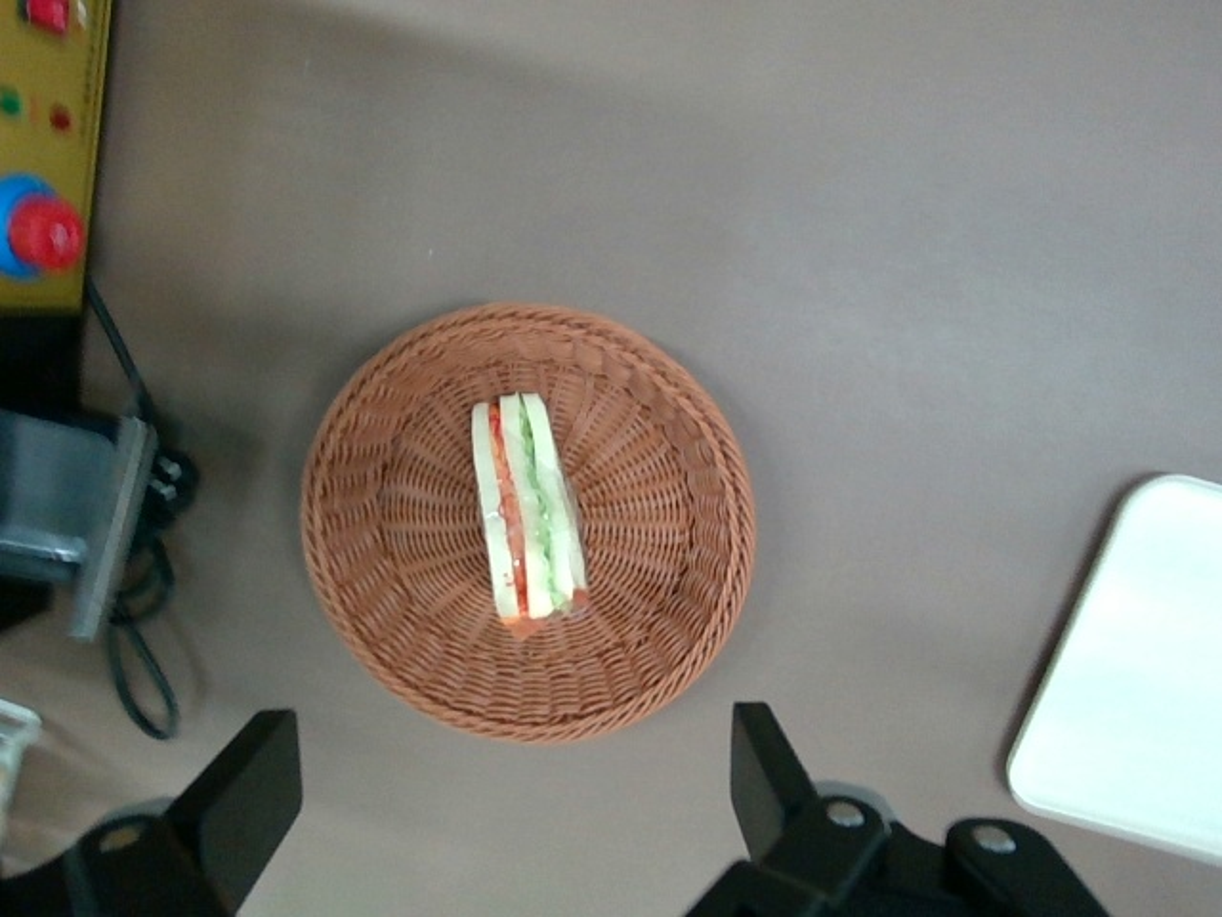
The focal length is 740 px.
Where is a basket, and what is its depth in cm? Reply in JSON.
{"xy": [652, 457], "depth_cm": 50.3}
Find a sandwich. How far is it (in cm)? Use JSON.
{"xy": [537, 564], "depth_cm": 41.7}
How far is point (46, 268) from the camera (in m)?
0.45
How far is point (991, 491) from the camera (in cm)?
51.1
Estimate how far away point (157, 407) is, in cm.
52.7
